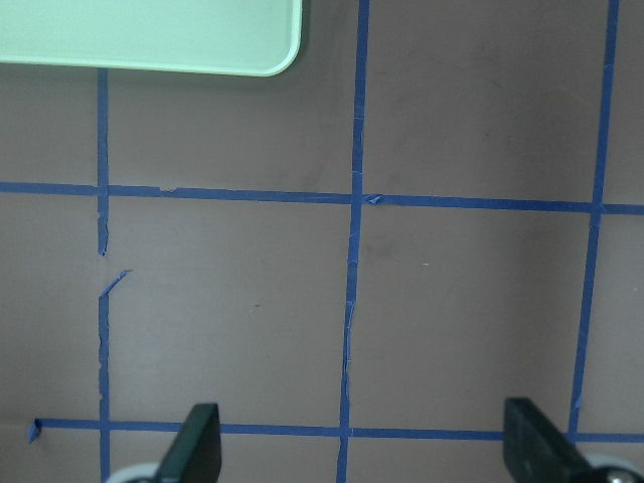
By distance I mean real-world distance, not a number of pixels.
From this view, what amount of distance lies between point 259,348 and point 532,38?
1.306 feet

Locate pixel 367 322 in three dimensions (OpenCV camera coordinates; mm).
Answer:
(44, 79, 466)

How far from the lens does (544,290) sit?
18.38 inches

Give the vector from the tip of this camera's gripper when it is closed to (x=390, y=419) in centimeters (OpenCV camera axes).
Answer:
(5.7, 12.2, 31.7)

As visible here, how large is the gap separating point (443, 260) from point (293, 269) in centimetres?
14.8

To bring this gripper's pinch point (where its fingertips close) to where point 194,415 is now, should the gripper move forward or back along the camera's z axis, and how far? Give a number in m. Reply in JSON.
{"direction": "back", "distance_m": 0.023}

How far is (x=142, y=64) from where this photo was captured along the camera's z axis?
426mm

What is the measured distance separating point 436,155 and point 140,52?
294 mm

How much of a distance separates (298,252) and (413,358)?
15.8 centimetres

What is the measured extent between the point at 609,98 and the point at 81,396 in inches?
23.48

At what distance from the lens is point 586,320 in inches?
18.55

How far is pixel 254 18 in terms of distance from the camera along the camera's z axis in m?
0.431

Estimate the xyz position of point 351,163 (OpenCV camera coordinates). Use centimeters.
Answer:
(2.7, -7.7, 44.9)

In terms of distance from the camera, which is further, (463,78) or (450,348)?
(450,348)

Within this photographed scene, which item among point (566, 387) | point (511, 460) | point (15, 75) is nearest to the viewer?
point (511, 460)

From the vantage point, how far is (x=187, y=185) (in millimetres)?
448

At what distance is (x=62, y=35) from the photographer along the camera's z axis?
16.87 inches

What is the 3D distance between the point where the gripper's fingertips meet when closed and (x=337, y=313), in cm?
30.4

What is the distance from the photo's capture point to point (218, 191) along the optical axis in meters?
0.449

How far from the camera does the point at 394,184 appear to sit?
1.484 ft

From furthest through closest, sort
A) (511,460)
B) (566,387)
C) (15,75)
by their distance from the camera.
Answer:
1. (566,387)
2. (15,75)
3. (511,460)

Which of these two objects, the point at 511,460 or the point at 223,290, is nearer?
the point at 511,460

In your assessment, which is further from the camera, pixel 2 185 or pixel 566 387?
pixel 566 387

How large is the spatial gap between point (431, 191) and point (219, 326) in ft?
0.808

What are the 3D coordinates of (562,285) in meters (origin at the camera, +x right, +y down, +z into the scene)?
(0.240, 0.042, 0.467)

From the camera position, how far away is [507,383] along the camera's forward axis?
0.476 meters

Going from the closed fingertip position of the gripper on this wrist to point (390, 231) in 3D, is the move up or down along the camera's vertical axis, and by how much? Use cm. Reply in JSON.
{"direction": "up", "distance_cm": 6.9}
